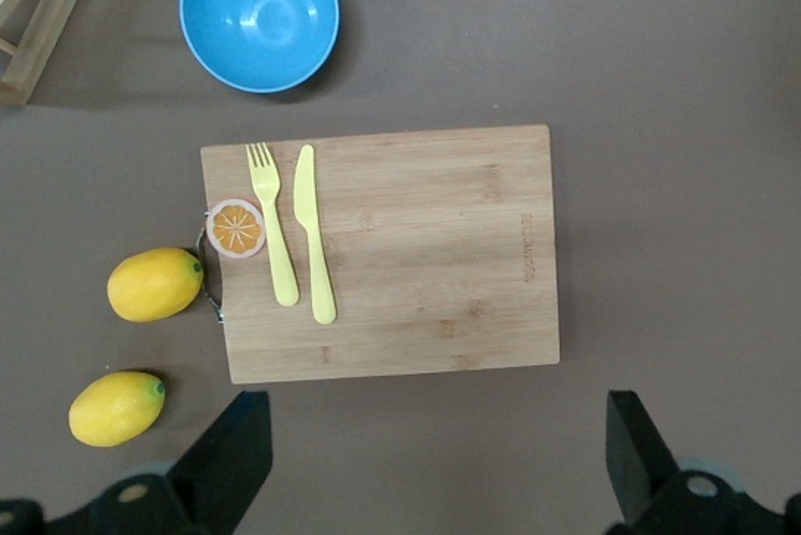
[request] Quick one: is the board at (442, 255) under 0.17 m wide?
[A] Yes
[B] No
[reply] [B] No
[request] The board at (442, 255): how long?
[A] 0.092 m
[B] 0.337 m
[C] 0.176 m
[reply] [B] 0.337 m
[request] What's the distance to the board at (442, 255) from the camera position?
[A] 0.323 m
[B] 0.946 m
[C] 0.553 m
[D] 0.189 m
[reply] [C] 0.553 m
